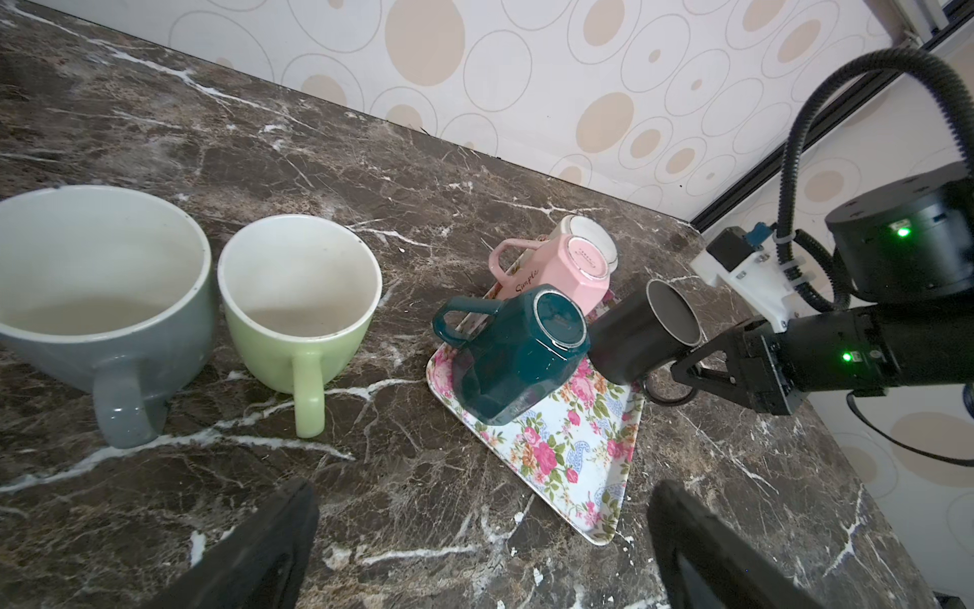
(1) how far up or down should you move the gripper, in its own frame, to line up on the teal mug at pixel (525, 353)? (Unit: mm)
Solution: The TCP, moving up or down in the gripper frame to center on the teal mug at pixel (525, 353), needs to go 48 mm down.
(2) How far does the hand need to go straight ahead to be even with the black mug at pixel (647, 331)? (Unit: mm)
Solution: Approximately 240 mm.
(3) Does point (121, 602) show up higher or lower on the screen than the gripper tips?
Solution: Point (121, 602) is lower in the image.
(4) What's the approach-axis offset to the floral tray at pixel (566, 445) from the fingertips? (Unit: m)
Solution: Roughly 0.178 m.
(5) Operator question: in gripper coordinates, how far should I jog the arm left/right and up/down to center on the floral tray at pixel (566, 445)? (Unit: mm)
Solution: The gripper should go 84 mm to the right and 176 mm down.
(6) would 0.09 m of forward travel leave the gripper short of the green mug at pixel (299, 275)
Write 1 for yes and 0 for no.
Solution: 1
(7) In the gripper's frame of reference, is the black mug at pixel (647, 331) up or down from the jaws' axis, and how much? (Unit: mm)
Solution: For the arm to point straight at the black mug at pixel (647, 331), its up/down shift in the tool frame is 93 mm down.
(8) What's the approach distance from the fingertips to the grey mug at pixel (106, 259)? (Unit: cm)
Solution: The grey mug at pixel (106, 259): 12.0 cm.
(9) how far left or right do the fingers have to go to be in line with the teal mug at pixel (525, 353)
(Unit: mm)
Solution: It comes to 32 mm to the right.
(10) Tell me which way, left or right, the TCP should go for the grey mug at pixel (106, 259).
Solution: Left.
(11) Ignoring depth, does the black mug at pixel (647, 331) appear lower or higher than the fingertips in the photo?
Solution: In the photo, the black mug at pixel (647, 331) appears higher than the fingertips.
